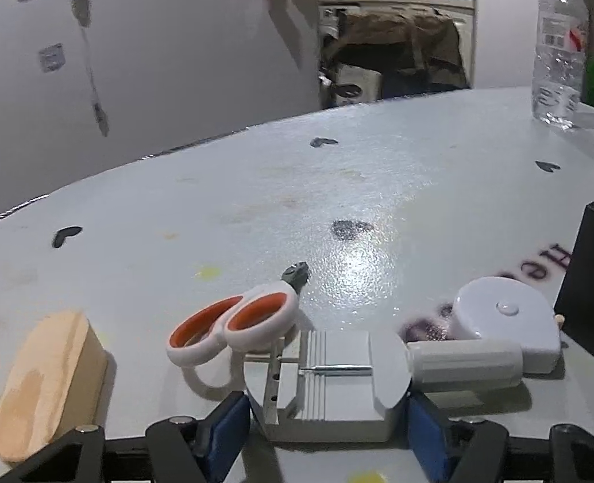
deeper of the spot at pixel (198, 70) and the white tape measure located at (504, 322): The spot at pixel (198, 70).
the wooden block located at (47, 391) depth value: 0.149 metres.
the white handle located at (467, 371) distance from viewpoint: 0.139 metres.
